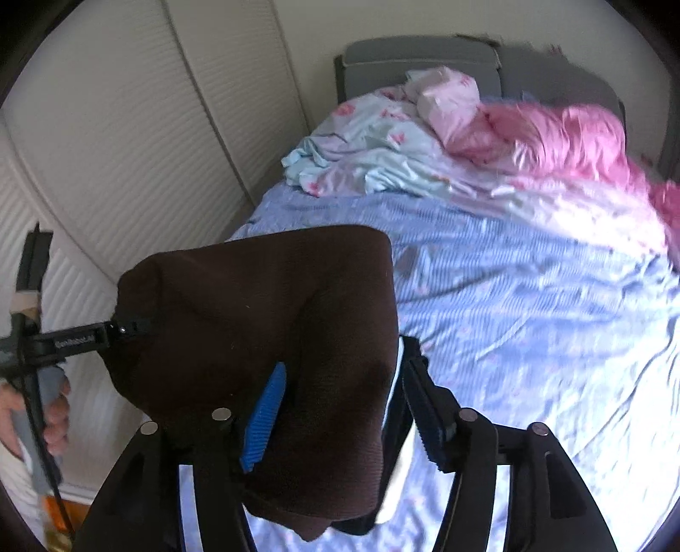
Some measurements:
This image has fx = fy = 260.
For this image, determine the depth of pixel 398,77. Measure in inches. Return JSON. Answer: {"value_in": 41.3}
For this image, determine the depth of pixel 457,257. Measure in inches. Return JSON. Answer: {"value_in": 16.1}
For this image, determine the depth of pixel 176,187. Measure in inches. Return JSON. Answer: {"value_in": 36.0}
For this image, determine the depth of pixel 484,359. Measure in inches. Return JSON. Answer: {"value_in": 13.1}
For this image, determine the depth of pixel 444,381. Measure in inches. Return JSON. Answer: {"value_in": 13.1}
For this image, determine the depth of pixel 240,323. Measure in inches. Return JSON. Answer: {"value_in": 6.7}
